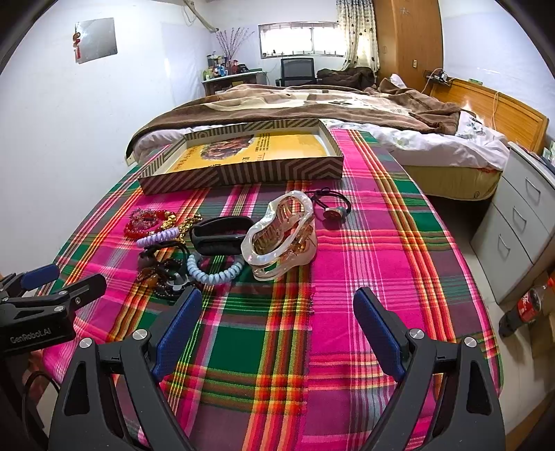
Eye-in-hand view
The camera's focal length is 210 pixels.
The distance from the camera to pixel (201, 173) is 0.29 meters.
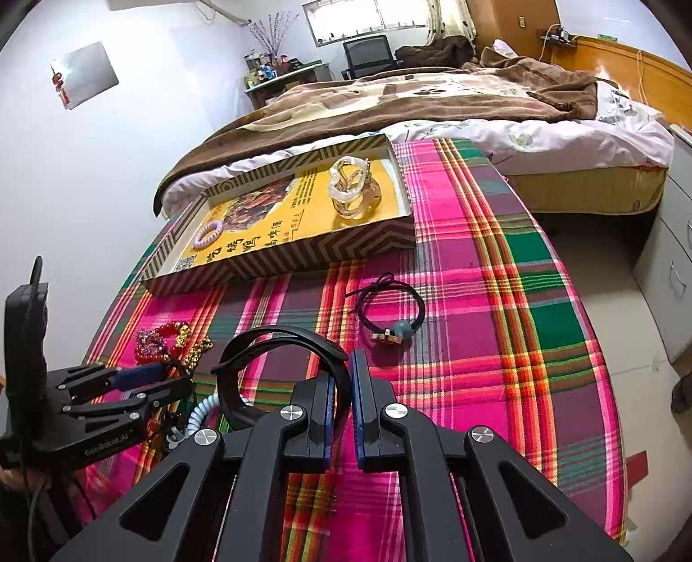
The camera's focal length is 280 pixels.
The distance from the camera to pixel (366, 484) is 0.12 meters.
